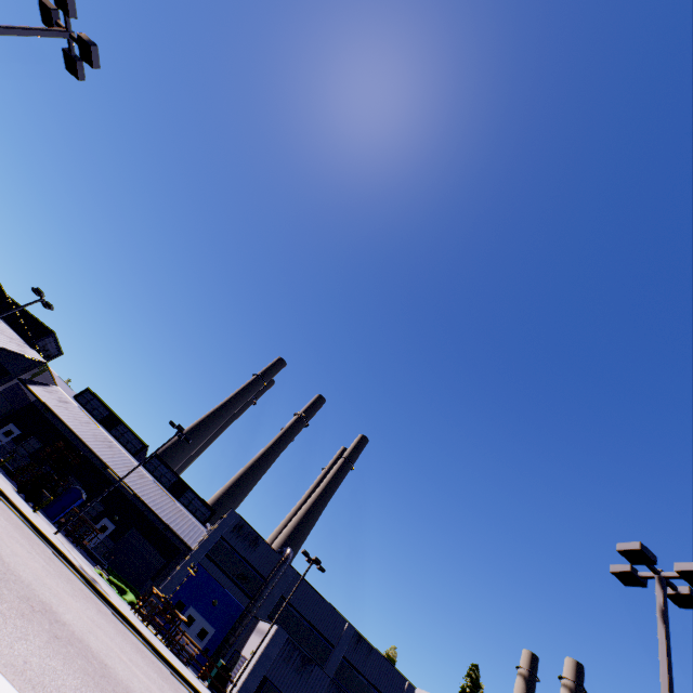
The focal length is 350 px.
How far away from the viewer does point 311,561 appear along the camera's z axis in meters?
28.6

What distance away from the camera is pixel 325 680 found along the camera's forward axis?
2495 cm

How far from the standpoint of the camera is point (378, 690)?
32.6 meters

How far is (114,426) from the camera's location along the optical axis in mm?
43344

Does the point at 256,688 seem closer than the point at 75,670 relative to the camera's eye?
No

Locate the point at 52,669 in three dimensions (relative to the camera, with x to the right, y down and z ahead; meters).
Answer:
(-6.18, 6.80, 7.29)

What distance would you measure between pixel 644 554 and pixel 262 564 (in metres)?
32.9

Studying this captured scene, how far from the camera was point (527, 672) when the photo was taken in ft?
175

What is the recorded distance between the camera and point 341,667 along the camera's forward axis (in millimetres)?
32344

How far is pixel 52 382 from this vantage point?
39000mm

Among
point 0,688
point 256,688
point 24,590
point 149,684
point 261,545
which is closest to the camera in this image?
point 0,688

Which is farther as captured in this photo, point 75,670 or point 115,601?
point 115,601

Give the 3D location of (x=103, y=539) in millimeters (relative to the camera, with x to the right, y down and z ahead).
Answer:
(-24730, 19663, 35250)

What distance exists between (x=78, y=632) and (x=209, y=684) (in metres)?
20.6

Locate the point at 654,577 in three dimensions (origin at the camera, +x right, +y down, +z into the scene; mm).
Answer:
(8981, 6740, 10102)

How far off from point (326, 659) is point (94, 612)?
25899 millimetres

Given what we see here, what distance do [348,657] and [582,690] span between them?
128ft

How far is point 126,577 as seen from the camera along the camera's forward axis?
34.7 m

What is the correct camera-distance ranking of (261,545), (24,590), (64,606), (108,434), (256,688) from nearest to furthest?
(24,590)
(64,606)
(256,688)
(261,545)
(108,434)

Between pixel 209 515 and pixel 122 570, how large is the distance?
9803 mm

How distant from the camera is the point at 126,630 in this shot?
1789 cm

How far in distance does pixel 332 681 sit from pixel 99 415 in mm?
38457

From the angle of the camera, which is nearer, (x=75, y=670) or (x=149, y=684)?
(x=75, y=670)
